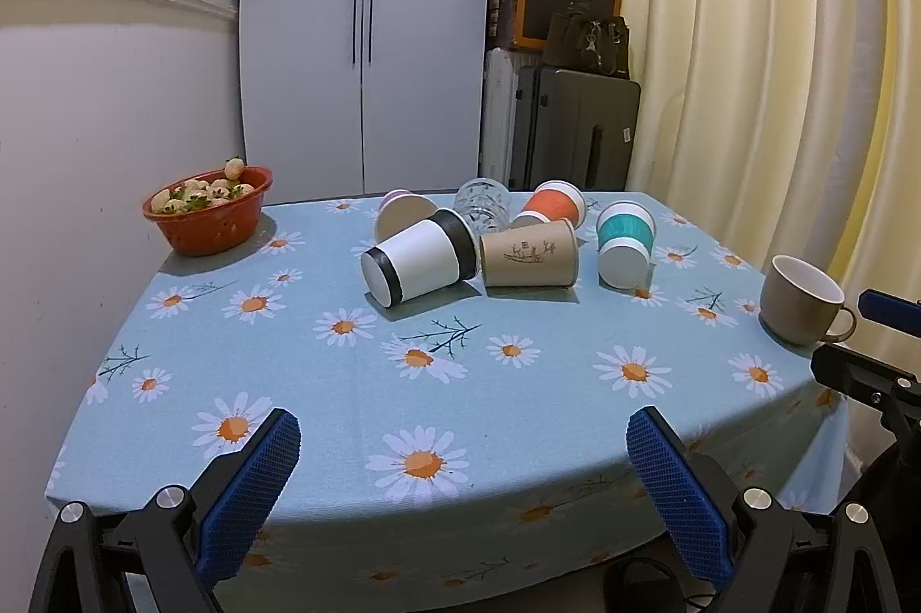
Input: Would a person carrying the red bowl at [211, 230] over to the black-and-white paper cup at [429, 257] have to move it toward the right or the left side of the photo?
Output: Right.
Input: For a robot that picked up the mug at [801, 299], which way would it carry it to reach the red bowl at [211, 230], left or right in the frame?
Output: Left.
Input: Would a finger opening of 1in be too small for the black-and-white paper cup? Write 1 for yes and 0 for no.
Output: 1
